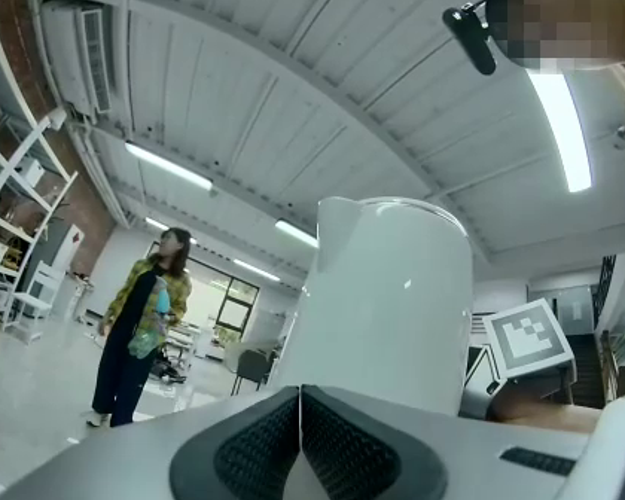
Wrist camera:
**Question:** Given the spot at pixel (368, 104) and the spot at pixel (241, 182), return the one farther from the camera.
**Answer:** the spot at pixel (241, 182)

**Question:** What's the distance to the spot at pixel (234, 127) from the camera position? No need to be exact.
**Answer:** 8 feet

**Question:** What's the depth to the spot at pixel (494, 203)? No need to be exact.
**Answer:** 7 feet

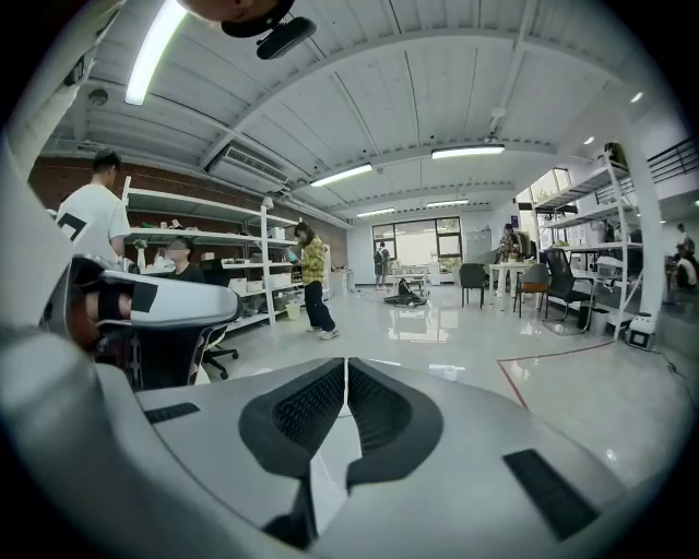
**Question:** Given the spot at pixel (323, 159) and the spot at pixel (282, 272), return the one farther from the camera.
**Answer:** the spot at pixel (282, 272)

**Question:** What's the distance to the spot at pixel (243, 202) from the camera position? No need to be exact.
**Answer:** 10 feet

**Question:** What's the depth to the spot at pixel (257, 285)? No need to be exact.
**Answer:** 9 feet

